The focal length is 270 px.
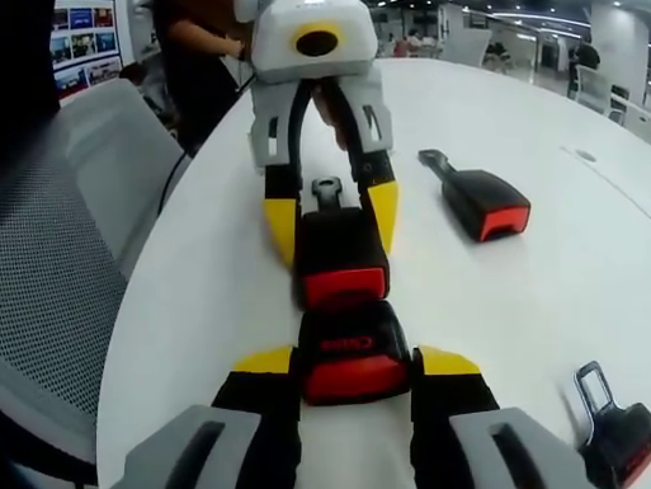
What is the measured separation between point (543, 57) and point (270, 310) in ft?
19.26

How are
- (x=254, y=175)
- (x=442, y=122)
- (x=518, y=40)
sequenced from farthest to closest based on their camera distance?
(x=518, y=40) > (x=442, y=122) > (x=254, y=175)

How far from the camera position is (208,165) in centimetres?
36.4

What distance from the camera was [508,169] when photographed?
250 mm

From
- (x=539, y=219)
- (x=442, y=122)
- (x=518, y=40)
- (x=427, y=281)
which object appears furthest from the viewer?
(x=518, y=40)

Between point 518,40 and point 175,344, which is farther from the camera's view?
point 518,40

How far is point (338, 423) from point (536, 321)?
0.421ft

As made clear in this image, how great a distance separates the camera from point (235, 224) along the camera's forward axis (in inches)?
9.45

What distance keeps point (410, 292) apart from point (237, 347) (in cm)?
11.0

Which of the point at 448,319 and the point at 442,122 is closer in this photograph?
the point at 448,319

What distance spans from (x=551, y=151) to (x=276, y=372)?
44.4 centimetres

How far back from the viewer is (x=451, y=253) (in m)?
0.18

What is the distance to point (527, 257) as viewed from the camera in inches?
6.22

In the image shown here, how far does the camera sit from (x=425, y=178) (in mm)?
254

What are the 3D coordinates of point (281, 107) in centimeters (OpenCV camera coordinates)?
(-3.1, -9.1, 16.1)

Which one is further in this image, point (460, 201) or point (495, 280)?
point (460, 201)

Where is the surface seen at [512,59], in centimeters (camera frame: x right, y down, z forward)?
(348.8, -353.3, 325.0)

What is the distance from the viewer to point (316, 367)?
0.10 metres

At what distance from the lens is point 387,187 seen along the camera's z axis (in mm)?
169

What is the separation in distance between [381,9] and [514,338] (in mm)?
6631

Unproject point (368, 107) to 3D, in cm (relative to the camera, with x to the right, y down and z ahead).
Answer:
(2.8, -9.4, 16.6)

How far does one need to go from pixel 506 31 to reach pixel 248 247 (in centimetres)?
620.5

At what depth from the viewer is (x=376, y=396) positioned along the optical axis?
10.4 cm
